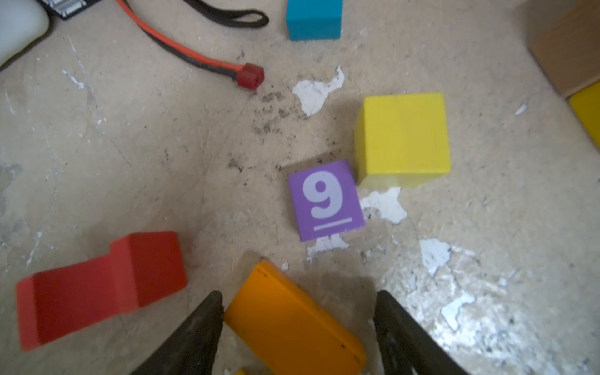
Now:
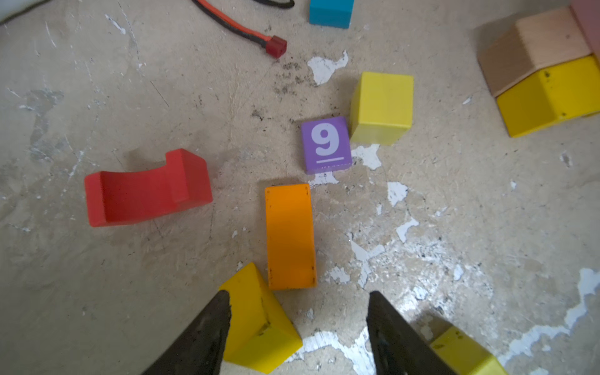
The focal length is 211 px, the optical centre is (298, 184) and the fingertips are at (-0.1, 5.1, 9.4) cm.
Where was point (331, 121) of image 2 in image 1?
[329, 168]
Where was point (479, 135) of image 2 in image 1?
[549, 157]
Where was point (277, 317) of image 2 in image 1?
out of view
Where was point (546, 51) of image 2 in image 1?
out of view
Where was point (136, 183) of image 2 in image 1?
[79, 280]
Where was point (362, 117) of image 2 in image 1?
[372, 164]
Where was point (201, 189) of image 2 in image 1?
[165, 275]
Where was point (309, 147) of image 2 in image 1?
[301, 209]
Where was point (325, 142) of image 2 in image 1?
[323, 198]
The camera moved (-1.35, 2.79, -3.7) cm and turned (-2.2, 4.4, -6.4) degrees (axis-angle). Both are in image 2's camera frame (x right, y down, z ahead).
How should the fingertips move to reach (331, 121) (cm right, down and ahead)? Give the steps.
Same point in image 1: (329, 168)
Lens distortion: small, but non-square pixels can throw off triangulation
Estimated depth ≈ 13.4 cm
Right of the camera ≈ 2.1 cm
Down from the camera ≈ -3.8 cm
From the fingertips = (right, down, depth) - fingertips = (2.1, -3.8, 13.4) - (-0.1, 5.1, 9.4) = (2.2, -8.9, 4.0) cm
If I closed now, would that point be between the fingertips? no
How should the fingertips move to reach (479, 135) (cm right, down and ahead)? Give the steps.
Same point in image 1: (549, 157)
Lens distortion: small
With the camera's turn undone = (549, 157) rotated by (2.2, -4.4, 6.4) degrees = (515, 176)
Shift in y = 176 - 135 = 41 px
Pixels from centre = 176 - 184 = -8 px
Depth = (focal length · move down - pixels from centre · move ahead) / shift = (211 · 2.79 - (-8) · (-3.7)) / 41 = (588.69 - 29.6) / 41 = 559.09 / 41 = 13.6 cm
Right of the camera ≈ 11.7 cm
Down from the camera ≈ -3.0 cm
From the fingertips = (right, down, depth) - fingertips = (11.7, -3.0, 13.6) - (-0.1, 5.1, 9.4) = (11.8, -8.1, 4.2) cm
If I closed now, would that point be between the fingertips? no
